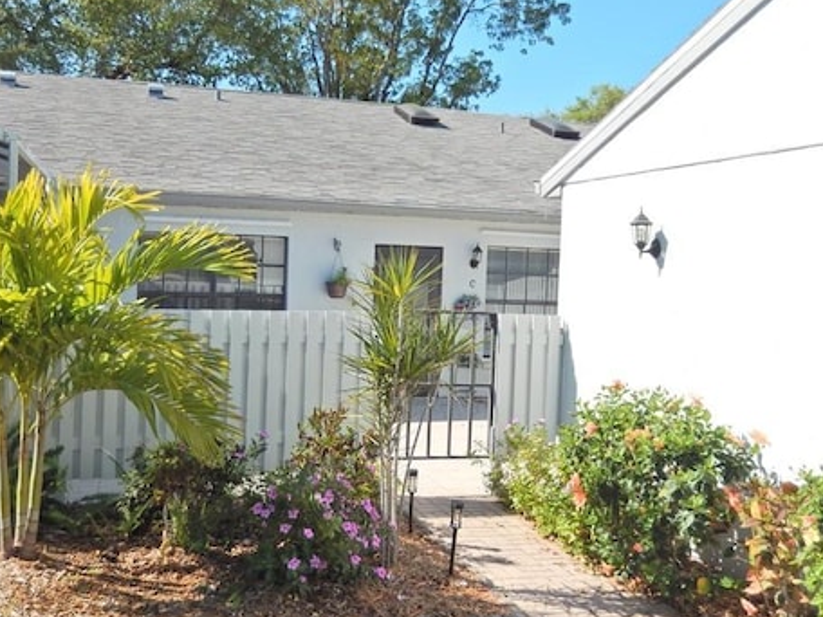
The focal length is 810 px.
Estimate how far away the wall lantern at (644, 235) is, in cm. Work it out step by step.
Endpoints: (635, 216), (657, 261)
True size ~ 37.2 cm
Apparent size = sqrt((657 - 635)**2 + (261 - 216)**2) = 50 px
Depth = focal length * true size / apparent size = 810 * 37.2 / 50 = 602.6 cm
